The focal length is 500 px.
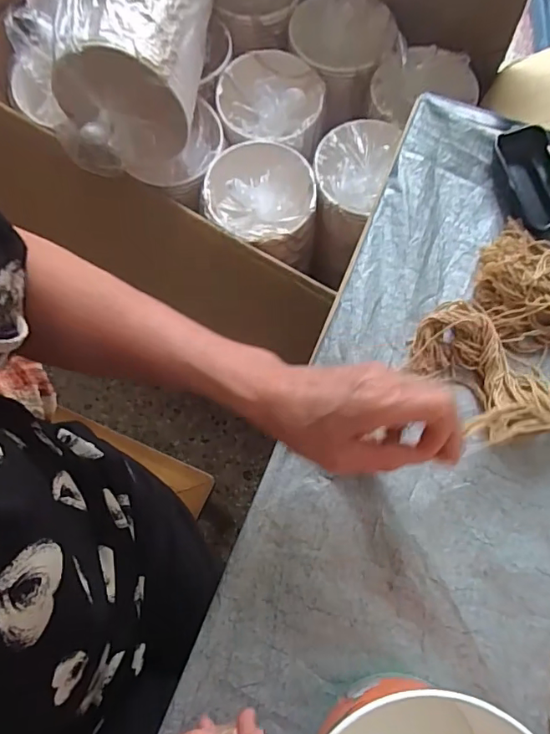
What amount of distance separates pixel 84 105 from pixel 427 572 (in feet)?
2.24

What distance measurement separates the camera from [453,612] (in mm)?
375

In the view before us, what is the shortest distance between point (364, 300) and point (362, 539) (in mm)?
224

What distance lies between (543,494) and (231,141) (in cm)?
67.2

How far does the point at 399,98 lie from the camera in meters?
0.87

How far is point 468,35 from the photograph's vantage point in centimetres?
90.9

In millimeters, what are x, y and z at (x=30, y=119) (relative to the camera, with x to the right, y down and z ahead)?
(-350, -334, 839)

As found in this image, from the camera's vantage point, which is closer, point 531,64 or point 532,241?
point 532,241

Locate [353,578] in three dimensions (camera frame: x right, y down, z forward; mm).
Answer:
(69, 188, 396)

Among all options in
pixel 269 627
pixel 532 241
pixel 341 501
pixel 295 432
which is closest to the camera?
pixel 295 432

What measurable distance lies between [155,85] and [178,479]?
0.47 metres

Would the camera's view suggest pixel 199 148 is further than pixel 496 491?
Yes

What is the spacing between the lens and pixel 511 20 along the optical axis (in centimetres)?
85.9

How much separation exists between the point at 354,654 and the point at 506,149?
21.05 inches

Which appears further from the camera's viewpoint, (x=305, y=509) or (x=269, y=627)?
(x=305, y=509)

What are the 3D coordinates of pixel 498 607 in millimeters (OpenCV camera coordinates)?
(193, 210, 380)

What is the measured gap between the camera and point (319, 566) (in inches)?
15.83

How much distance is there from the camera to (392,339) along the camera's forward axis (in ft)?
1.56

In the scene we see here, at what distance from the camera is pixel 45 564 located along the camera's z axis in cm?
24.8

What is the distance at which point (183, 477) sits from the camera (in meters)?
0.62

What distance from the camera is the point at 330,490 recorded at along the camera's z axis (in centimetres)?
42.9

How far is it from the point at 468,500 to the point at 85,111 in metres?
0.66

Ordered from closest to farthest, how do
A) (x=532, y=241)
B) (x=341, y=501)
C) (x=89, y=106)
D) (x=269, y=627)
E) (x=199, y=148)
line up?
(x=269, y=627) → (x=341, y=501) → (x=532, y=241) → (x=89, y=106) → (x=199, y=148)
